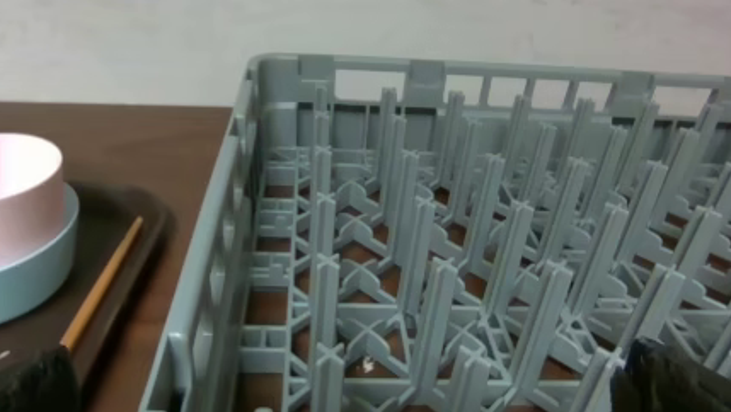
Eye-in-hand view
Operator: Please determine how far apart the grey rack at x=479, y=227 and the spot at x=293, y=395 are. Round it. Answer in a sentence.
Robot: The distance of the grey rack at x=479, y=227 from the spot at x=293, y=395 is about 16 cm.
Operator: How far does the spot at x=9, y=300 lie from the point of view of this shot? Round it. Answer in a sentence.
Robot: The depth of the spot at x=9, y=300 is 29 cm.
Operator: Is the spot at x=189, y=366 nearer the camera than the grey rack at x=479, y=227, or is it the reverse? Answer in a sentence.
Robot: Comparing the spot at x=189, y=366 with the grey rack at x=479, y=227, the nearer to the camera is the spot at x=189, y=366.
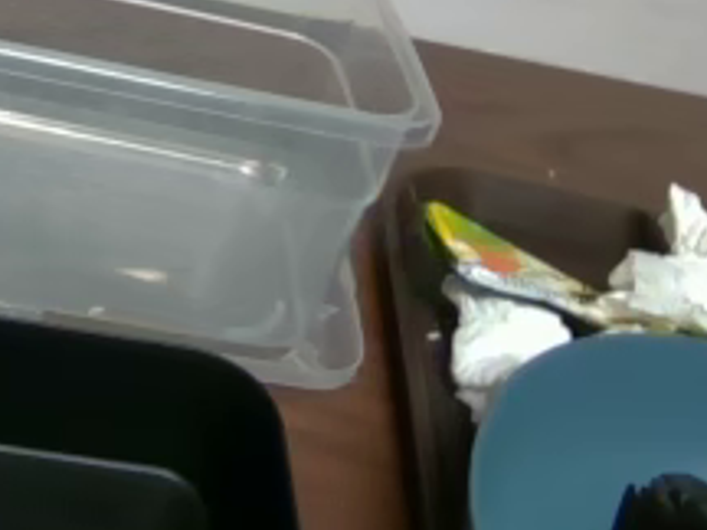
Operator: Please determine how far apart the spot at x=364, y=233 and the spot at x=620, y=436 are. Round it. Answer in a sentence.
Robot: The distance of the spot at x=364, y=233 from the spot at x=620, y=436 is about 13 cm.
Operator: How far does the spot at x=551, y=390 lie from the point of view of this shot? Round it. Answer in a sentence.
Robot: The depth of the spot at x=551, y=390 is 35 cm.
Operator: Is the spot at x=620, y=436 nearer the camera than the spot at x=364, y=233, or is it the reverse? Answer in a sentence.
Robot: Comparing the spot at x=620, y=436 with the spot at x=364, y=233, the nearer to the camera is the spot at x=620, y=436.
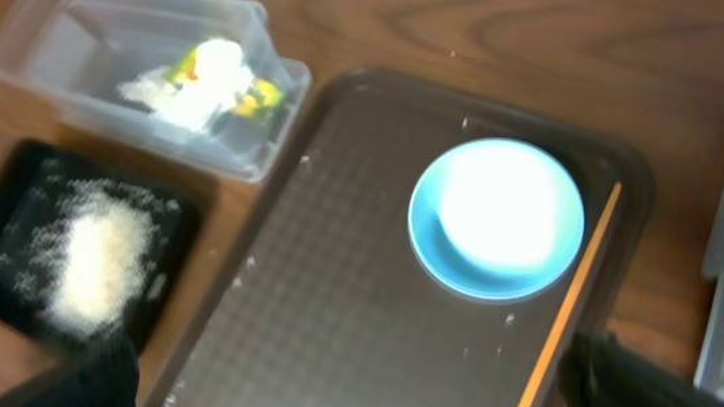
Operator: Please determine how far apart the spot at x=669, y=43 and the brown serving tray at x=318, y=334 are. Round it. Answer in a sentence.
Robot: The distance of the spot at x=669, y=43 from the brown serving tray at x=318, y=334 is about 38 cm.
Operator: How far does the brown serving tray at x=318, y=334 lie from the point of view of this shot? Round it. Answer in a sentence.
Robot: The depth of the brown serving tray at x=318, y=334 is 37 cm.
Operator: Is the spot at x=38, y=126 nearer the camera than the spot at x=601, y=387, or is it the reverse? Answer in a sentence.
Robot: Comparing the spot at x=38, y=126 with the spot at x=601, y=387, the nearer to the camera is the spot at x=601, y=387.
